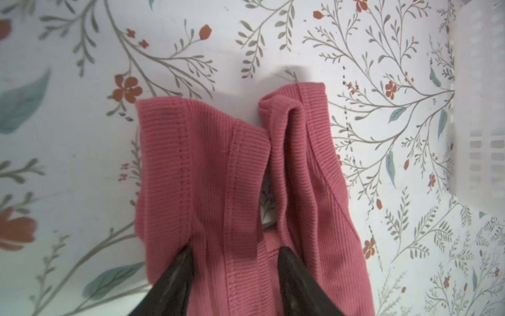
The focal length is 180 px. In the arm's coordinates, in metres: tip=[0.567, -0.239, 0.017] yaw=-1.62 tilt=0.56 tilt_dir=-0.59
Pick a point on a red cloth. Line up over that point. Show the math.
Red cloth: at (207, 154)
Where the gripper would land: (234, 256)
Offset right in the picture ≈ -0.015 m
Offset up in the picture ≈ 0.051 m
Picture right, in the arm's axes = (cos(yaw), sin(yaw)) = (cos(-1.62), sin(-1.62)) = (-0.049, -0.999)
Picture up, in the arm's axes = (-sin(yaw), cos(yaw)) = (0.999, -0.049)
Move = offset right × picture right + offset up × picture up = -0.015 × (-0.049, -0.999) + 0.051 × (0.999, -0.049) = (0.052, 0.012) m
New position = tip + move = (0.567, -0.239) + (0.052, 0.012) = (0.619, -0.227) m
Distance to move = √(0.052² + 0.012²) = 0.053 m
Lined up already (within 0.02 m)? 0.053 ≥ 0.02, so no
